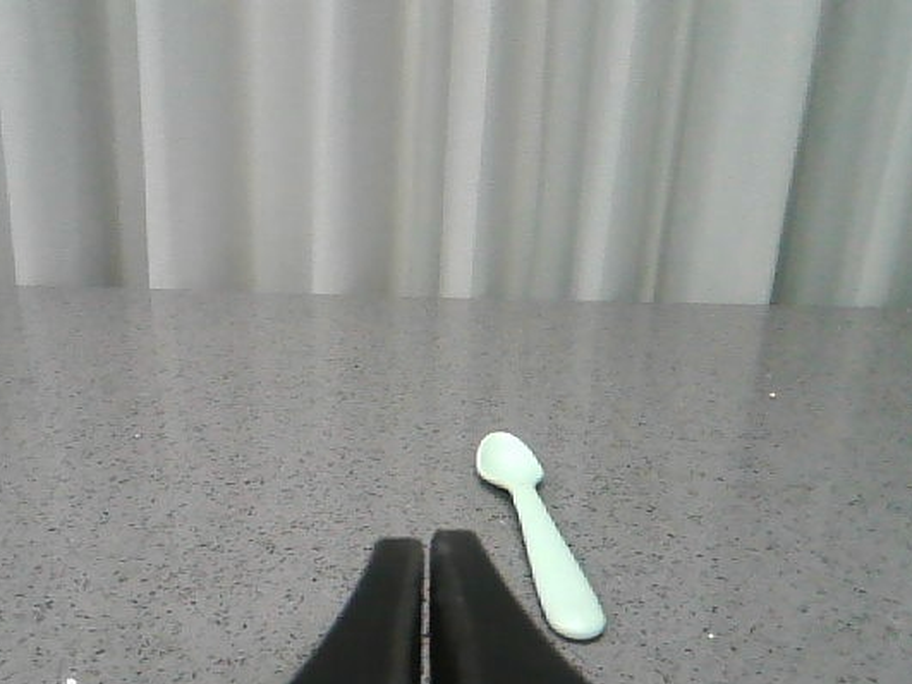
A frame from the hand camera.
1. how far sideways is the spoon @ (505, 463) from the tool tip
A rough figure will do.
Right by 2 in.
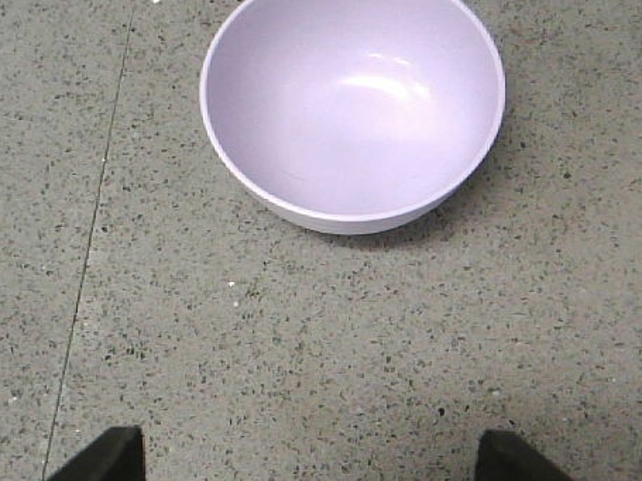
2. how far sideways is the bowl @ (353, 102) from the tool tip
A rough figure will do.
Right by 1 in.
